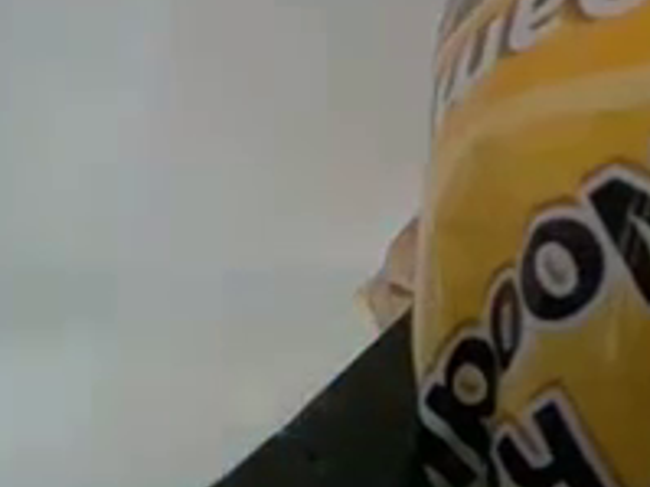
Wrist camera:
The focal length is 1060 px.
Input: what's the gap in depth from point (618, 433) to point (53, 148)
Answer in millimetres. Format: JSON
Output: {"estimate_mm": 115}
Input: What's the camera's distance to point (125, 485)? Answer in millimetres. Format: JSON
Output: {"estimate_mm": 235}
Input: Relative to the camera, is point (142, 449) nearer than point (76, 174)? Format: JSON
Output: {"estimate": false}
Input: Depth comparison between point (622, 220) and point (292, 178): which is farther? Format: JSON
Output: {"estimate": "point (292, 178)"}
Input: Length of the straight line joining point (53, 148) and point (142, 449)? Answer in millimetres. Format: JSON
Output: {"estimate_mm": 75}
